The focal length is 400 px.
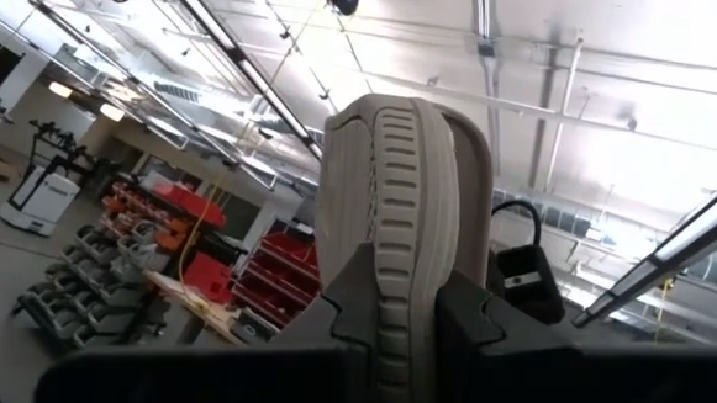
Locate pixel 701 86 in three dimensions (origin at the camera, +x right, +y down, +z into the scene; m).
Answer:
(1.930, -0.646, 2.226)

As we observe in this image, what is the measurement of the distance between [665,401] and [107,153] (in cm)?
665.8

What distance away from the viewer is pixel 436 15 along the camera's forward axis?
2815 mm

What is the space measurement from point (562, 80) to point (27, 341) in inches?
159.39

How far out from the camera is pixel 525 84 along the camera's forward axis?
2.934 metres

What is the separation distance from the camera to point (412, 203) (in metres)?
0.088

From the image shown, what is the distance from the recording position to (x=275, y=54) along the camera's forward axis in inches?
167.55

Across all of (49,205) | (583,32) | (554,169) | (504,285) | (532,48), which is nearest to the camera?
(504,285)

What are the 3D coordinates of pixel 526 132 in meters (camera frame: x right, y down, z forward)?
(1.417, -0.584, 3.364)

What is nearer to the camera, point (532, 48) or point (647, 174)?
point (532, 48)

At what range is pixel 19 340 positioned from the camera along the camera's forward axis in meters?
2.629

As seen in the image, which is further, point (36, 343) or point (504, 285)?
point (36, 343)

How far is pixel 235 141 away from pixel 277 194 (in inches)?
38.74

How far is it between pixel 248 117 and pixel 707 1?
480.5cm

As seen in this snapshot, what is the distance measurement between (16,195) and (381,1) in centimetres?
505.1

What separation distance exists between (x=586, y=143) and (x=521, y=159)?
26.32 inches

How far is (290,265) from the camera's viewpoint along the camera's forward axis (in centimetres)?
533.8

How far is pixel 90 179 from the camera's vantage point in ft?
18.065

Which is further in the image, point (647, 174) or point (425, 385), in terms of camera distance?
point (647, 174)

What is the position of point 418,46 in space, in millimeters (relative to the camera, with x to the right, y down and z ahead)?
(483, -1246, 3185)

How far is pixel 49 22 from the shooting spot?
4829mm

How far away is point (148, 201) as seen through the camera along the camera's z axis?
9.762ft

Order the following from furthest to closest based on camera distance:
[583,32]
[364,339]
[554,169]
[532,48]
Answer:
[554,169]
[532,48]
[583,32]
[364,339]
